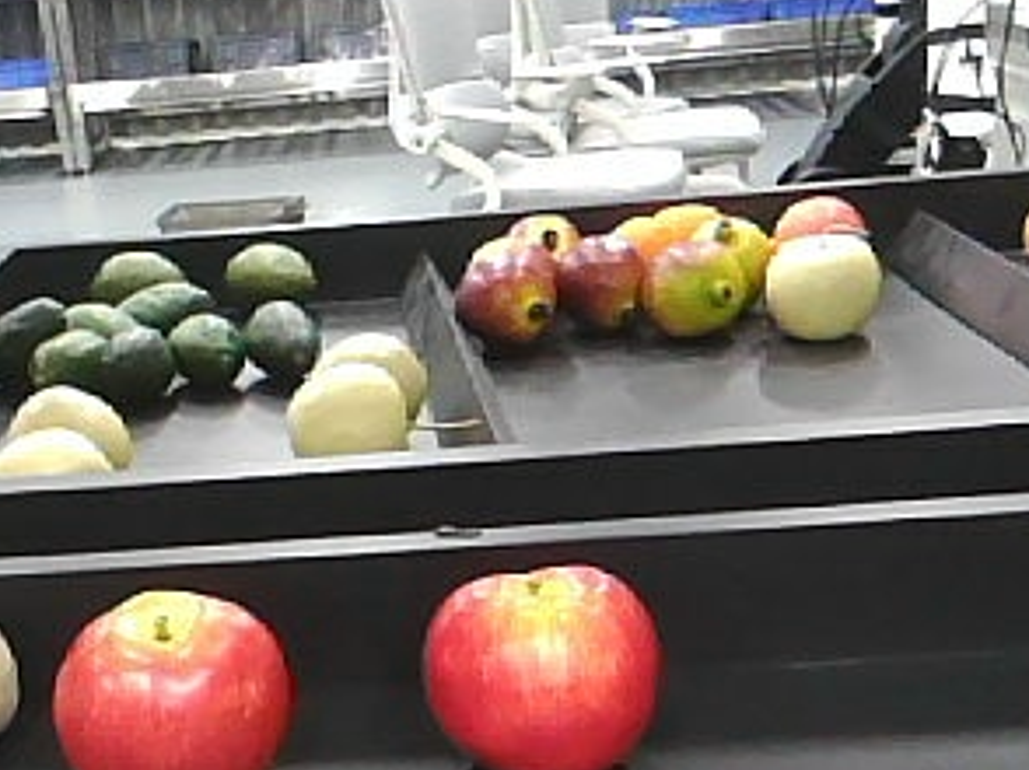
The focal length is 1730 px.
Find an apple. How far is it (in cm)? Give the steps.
Position in the image: (173, 691)
Opposite edges: (54, 705), (292, 705)
Apparent size = 292 - 54 = 238 px
True size ~ 9.9 cm
Depth = focal length * true size / apparent size = 1730 * 9.9 / 238 = 72.0 cm
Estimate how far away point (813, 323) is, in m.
1.328
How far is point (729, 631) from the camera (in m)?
0.823
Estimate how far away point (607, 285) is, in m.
1.387
